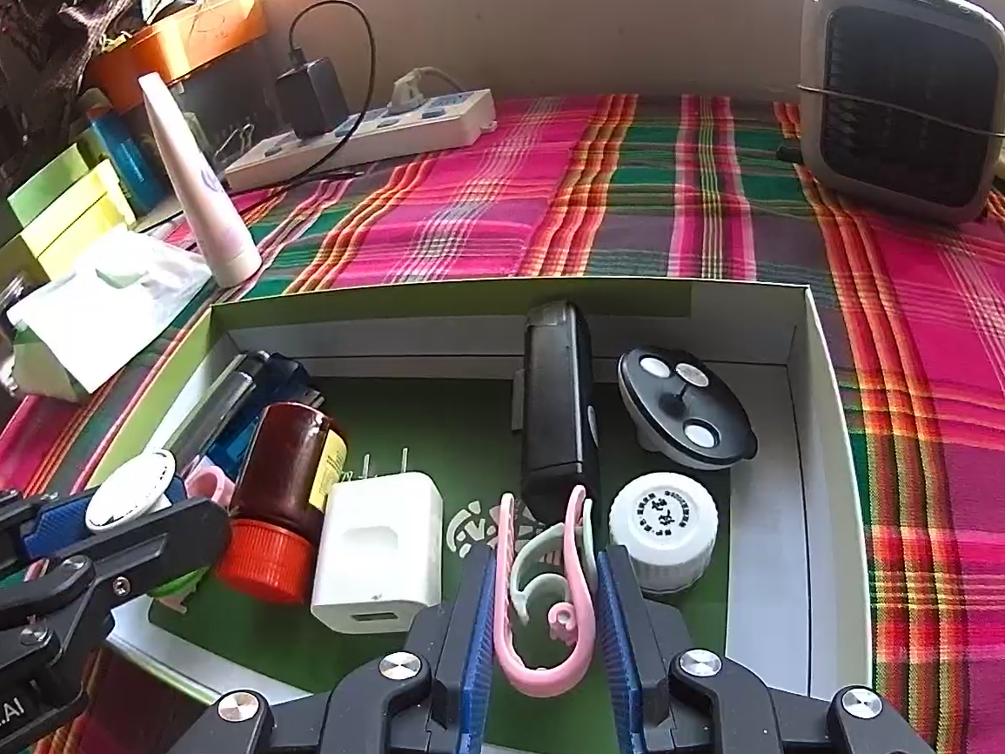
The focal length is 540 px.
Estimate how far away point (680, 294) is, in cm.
16.1
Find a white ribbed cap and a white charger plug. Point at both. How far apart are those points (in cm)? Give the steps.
White ribbed cap: pixel (663, 530), depth ≈ 12.4 cm
White charger plug: pixel (376, 554), depth ≈ 13.0 cm
Difference across the image ≈ 7.2 cm
Depth difference = 13.0 - 12.4 = 0.6 cm
Straight-line distance = sqrt(difference across the image^2 + depth difference^2) = sqrt(7.2^2 + 0.6^2) = 7.2 cm
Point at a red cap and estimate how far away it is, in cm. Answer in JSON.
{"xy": [267, 562], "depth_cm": 12.9}
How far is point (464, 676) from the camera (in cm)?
7.7
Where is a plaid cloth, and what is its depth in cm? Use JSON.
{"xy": [981, 384], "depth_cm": 15.7}
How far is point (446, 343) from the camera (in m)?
0.19
